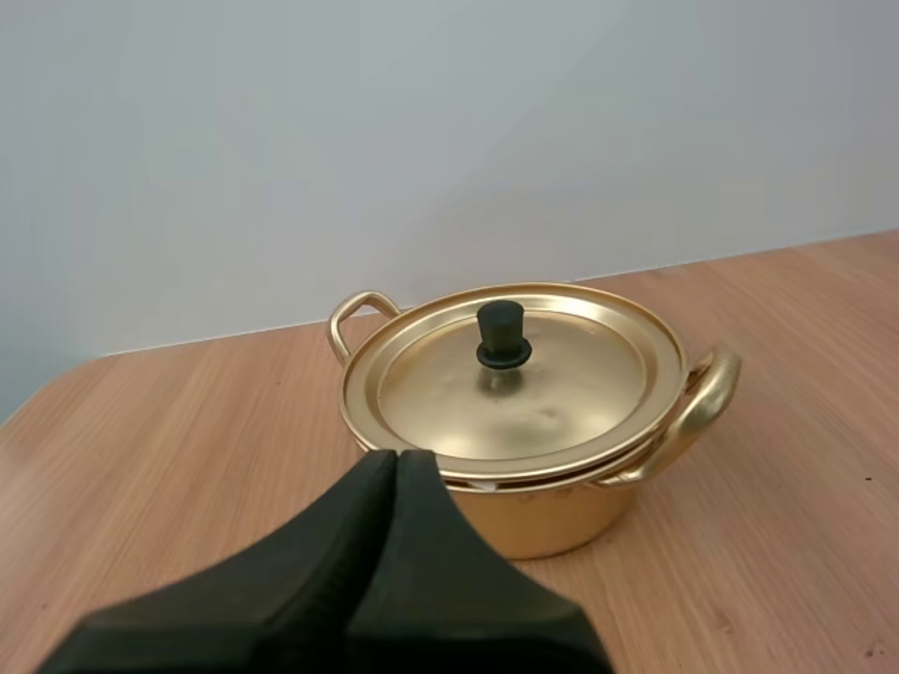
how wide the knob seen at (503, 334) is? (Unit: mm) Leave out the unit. 19
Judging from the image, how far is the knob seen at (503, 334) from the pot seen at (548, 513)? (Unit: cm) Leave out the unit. 7.9
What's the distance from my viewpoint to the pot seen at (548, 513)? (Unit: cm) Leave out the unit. 21.9
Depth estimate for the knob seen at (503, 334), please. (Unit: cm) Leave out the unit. 24.7
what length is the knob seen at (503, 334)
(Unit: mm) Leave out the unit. 32
